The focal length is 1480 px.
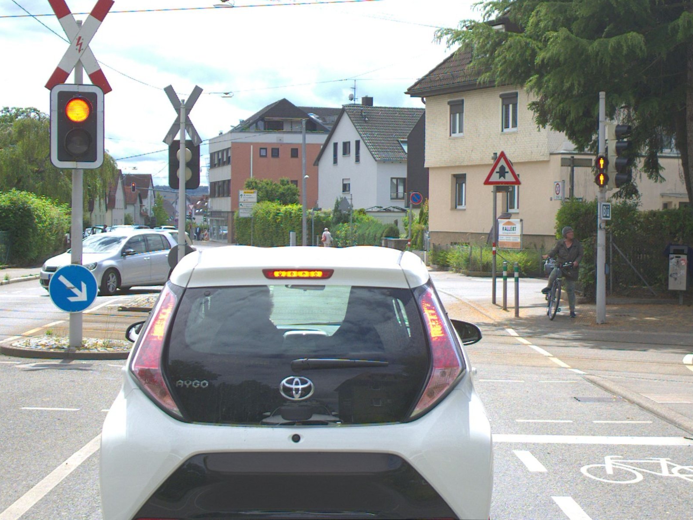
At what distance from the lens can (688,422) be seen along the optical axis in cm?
1263

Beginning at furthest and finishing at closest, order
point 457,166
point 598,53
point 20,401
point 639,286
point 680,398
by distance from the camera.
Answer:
point 457,166
point 639,286
point 598,53
point 680,398
point 20,401

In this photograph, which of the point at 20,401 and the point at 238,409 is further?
the point at 20,401

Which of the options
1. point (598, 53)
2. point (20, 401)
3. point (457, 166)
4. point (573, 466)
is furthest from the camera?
point (457, 166)

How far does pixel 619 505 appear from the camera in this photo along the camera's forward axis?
862 cm

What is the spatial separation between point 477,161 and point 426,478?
51.0 meters

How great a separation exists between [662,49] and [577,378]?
35.6 feet

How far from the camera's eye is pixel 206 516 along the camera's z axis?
19.2 ft

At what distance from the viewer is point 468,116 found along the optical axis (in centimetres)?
5718

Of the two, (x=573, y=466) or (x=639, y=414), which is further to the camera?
(x=639, y=414)

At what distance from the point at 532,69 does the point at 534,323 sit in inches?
198

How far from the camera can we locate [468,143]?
187ft

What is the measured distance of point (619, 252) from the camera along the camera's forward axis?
1186 inches

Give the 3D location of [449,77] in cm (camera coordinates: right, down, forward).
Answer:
(403, -708, 5805)

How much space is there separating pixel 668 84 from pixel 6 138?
5140cm

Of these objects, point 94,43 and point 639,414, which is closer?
point 639,414

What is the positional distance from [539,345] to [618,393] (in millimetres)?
6742

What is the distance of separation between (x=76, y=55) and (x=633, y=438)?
8.99 metres

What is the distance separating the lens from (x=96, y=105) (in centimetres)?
1789

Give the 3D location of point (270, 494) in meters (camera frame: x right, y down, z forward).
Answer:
(-0.30, 0.94, 5.97)

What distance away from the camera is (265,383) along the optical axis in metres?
5.92

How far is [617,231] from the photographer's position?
84.6 feet

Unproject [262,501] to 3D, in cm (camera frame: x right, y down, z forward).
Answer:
(-33, 95, 587)
